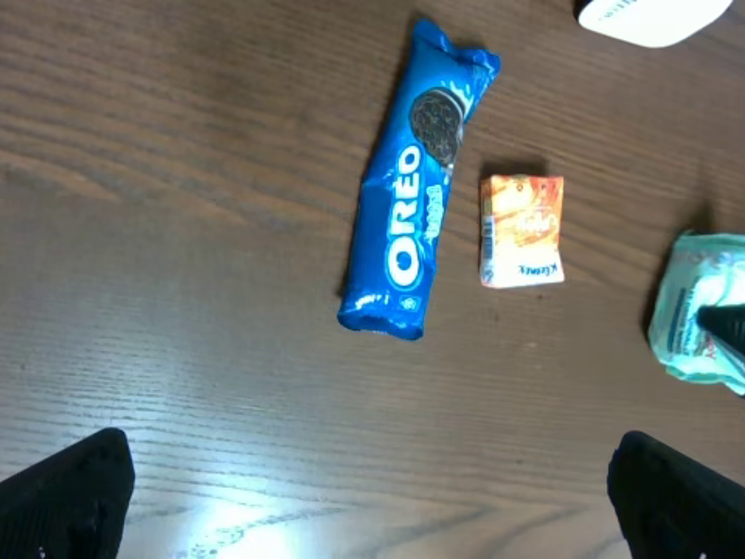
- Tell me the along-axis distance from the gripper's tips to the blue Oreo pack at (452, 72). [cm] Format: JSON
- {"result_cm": 26.6}
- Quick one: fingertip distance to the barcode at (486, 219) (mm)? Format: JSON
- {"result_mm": 266}
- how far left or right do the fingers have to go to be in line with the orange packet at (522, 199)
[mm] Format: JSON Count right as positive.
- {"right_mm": 101}
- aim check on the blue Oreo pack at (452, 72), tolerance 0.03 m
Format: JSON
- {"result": false}
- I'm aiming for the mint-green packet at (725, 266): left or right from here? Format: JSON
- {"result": "right"}
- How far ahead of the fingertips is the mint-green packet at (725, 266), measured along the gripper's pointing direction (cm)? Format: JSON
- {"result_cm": 27.3}
